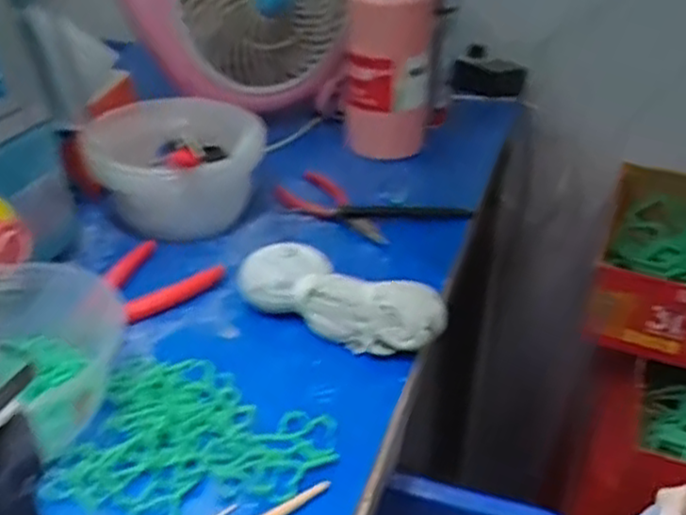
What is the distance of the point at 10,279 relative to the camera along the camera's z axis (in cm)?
43.3

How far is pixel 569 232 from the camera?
3.122 ft

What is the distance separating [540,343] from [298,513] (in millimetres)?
667

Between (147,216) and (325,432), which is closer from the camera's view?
(325,432)

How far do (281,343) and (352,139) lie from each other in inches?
12.22

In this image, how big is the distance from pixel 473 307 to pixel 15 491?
708 millimetres

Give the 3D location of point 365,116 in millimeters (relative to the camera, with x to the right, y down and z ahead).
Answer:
(21, -132, 685)

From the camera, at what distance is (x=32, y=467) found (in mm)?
287

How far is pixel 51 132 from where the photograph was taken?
51.1 cm

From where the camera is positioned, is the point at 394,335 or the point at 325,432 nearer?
the point at 325,432

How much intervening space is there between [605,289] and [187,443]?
0.482 m

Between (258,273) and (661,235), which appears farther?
(661,235)

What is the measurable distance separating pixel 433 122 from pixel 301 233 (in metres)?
0.249

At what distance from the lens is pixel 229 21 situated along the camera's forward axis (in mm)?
661

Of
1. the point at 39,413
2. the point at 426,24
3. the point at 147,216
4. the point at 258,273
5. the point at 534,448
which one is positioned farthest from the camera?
the point at 534,448

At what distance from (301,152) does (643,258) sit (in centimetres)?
41.2

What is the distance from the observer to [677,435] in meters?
0.717

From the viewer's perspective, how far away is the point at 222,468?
0.377m

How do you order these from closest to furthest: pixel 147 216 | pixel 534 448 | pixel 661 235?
pixel 147 216, pixel 661 235, pixel 534 448

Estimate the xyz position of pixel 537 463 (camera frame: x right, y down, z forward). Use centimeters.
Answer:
(29.3, 31.0, 109.7)

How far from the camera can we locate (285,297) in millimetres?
472

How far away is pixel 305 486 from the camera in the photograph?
37.0cm

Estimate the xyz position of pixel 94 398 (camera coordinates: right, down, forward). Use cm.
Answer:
(-13.4, 7.6, 39.3)
